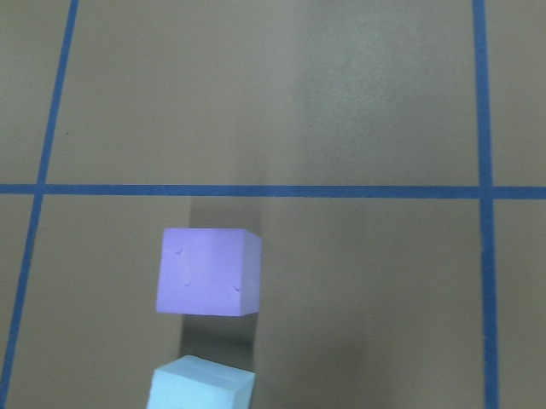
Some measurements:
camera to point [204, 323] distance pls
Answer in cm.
Somewhere near 34.0 centimetres.

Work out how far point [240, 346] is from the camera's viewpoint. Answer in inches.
Maybe 13.0 inches.

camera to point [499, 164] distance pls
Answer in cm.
Roughly 32.7 centimetres.

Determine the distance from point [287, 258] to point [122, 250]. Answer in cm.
It's about 15.4 centimetres.

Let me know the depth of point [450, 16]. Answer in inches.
I'd say 14.1 inches.

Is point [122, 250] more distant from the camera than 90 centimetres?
no

